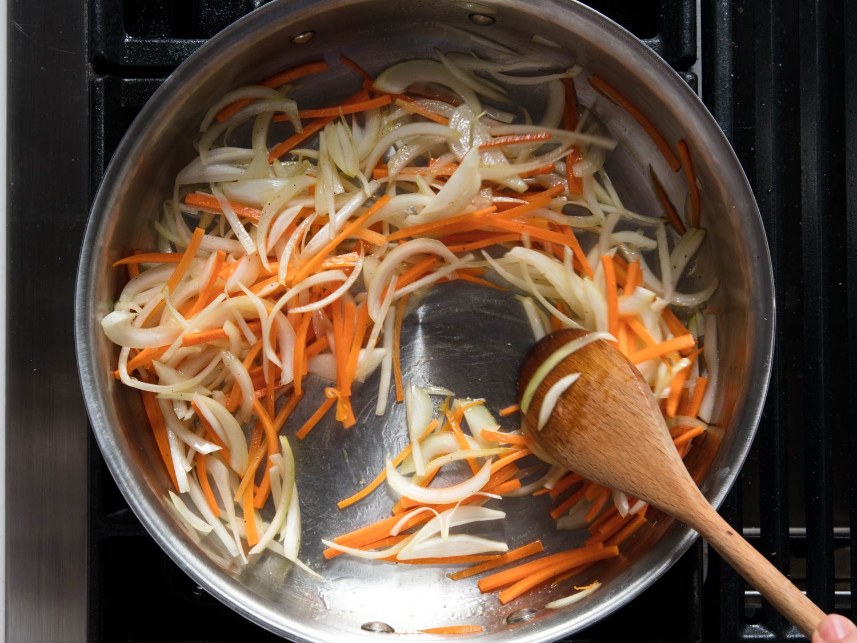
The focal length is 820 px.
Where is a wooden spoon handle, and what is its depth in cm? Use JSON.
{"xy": [756, 569], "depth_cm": 33.7}
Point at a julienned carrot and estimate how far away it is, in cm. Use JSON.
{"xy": [556, 571], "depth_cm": 40.3}
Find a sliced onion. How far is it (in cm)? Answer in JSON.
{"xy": [282, 499], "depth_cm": 40.8}
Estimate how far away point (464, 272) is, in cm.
41.8
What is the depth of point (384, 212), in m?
0.402
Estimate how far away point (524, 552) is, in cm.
41.4
